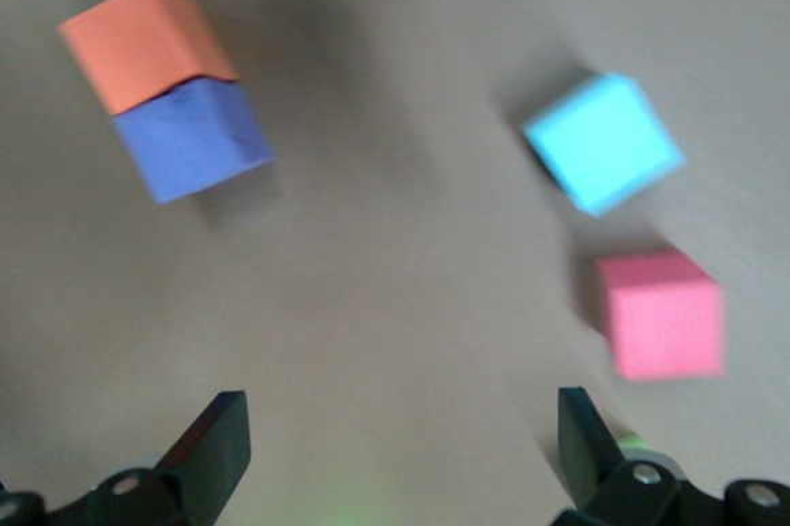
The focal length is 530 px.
**Question:** What horizontal-and-vertical displacement aligns the gripper with the red matte foam cube at (146, 40)? (in cm)
**Answer:** 16.1 cm left and 13.8 cm up

**Question:** Report the distance the red matte foam cube at (146, 40) lies ahead of the fingertips along the gripper's heading. (in cm)
**Answer:** Approximately 16.4 cm

**Question:** Measure how far the pink cube at (664, 303) is from the gripper's fingertips. (in cm)
**Answer:** Approximately 20.9 cm

